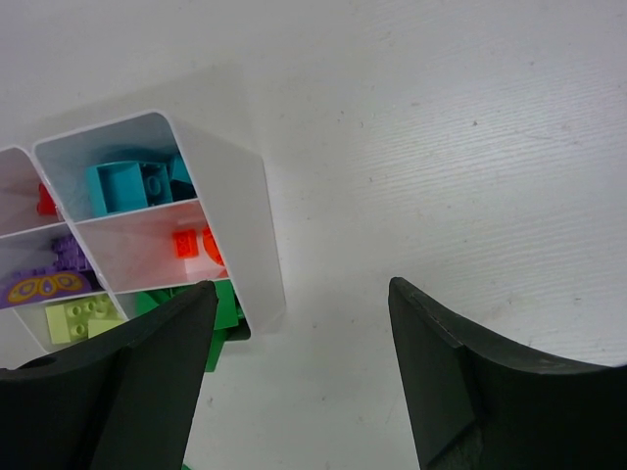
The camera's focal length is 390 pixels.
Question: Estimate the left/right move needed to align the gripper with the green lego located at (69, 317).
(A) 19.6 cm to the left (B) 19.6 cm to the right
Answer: (A)

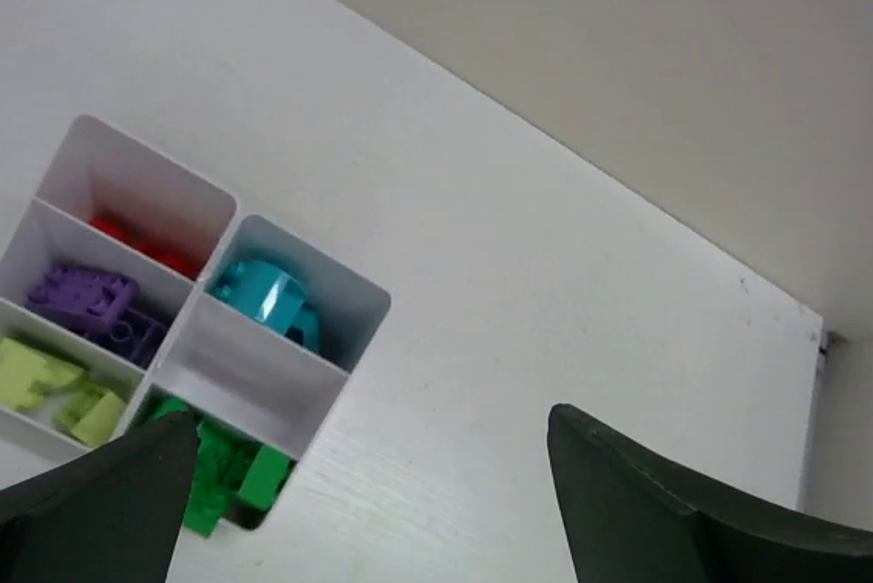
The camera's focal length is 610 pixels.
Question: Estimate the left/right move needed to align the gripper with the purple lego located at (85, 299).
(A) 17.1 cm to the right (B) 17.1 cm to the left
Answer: (B)

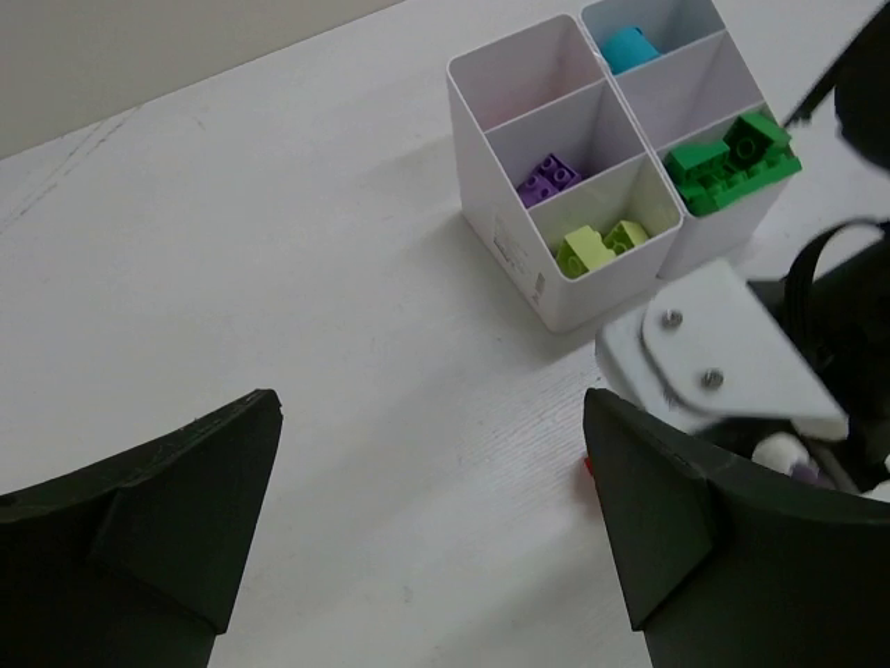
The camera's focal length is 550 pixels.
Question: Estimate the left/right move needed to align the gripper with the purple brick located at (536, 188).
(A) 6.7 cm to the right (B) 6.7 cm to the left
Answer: (A)

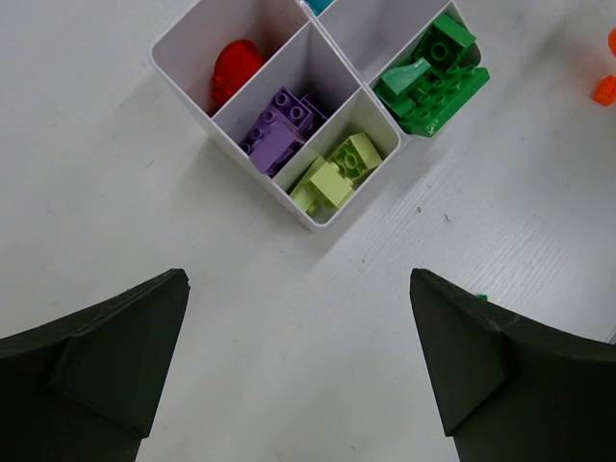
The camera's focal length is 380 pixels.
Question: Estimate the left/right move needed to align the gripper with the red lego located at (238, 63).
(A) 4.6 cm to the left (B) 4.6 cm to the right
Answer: (A)

